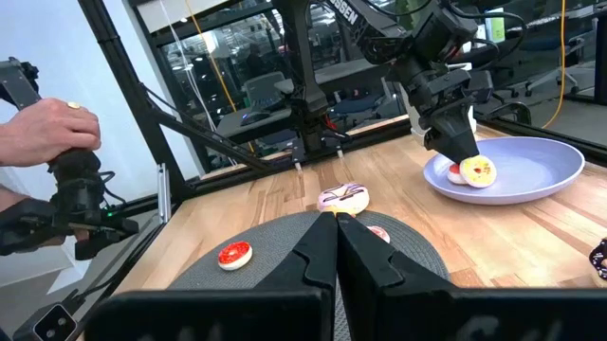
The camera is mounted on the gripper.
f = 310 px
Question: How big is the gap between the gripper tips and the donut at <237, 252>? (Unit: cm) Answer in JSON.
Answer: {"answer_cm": 35.6}

